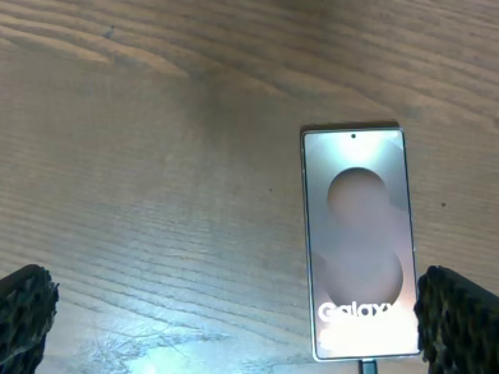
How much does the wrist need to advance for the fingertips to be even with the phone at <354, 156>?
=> 19.8 centimetres
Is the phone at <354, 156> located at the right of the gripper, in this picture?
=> yes
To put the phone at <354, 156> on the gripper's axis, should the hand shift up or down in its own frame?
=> down
